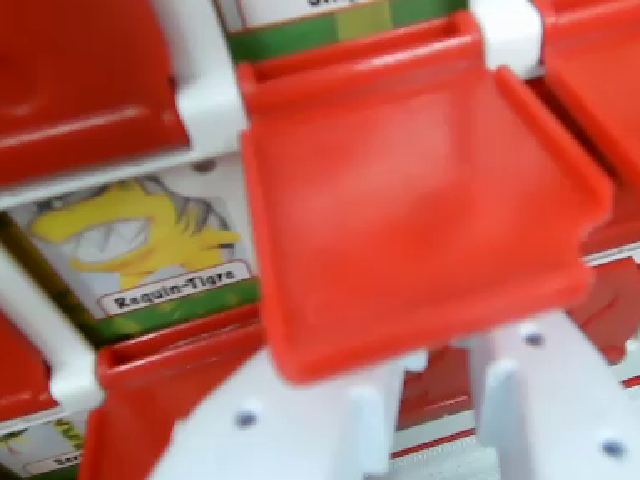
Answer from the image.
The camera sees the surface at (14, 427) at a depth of 91 mm.
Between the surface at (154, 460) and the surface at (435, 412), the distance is 57 mm.
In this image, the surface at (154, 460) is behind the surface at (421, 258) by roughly 37 mm.
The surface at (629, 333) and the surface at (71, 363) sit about 98 mm from each other.
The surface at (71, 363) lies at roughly 86 mm from the camera.
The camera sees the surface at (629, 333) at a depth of 110 mm.
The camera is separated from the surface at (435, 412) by 116 mm.
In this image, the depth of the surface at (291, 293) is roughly 41 mm.
